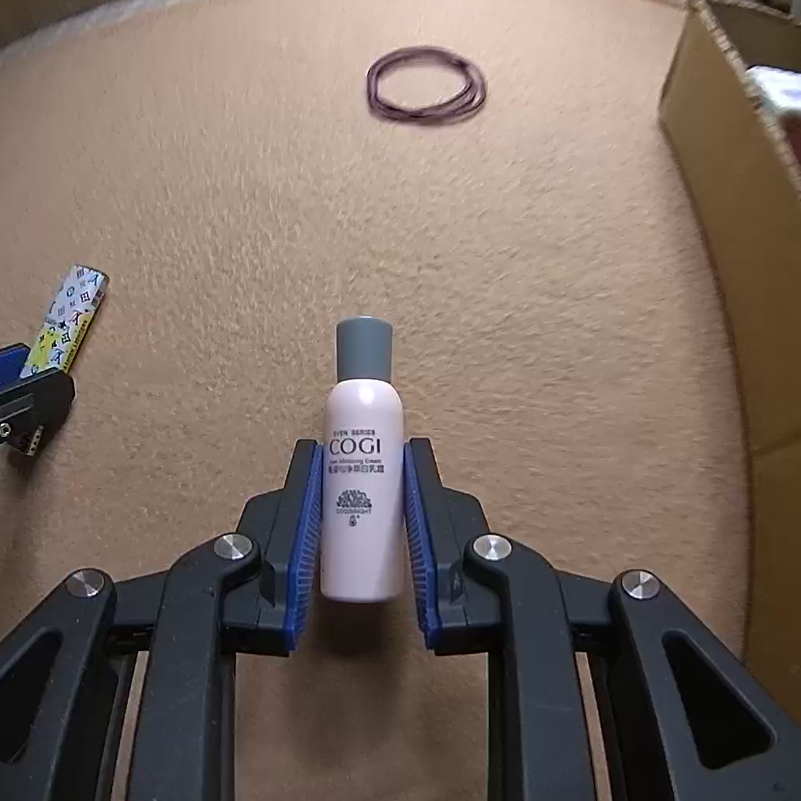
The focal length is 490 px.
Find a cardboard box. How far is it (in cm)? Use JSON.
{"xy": [734, 128], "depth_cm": 11.1}
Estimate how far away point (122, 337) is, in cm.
17.9
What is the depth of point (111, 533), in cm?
14.9
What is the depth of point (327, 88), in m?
0.210
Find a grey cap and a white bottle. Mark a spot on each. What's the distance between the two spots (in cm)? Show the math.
Grey cap: at (365, 338), depth ≈ 12.2 cm
White bottle: at (360, 555), depth ≈ 10.2 cm
Offset across the image ≈ 4.9 cm
Depth offset = 12.2 - 10.2 = 2.0 cm
Distance = √(offset across the image² + depth offset²) = √(4.9² + 2.0²) = 5.3 cm
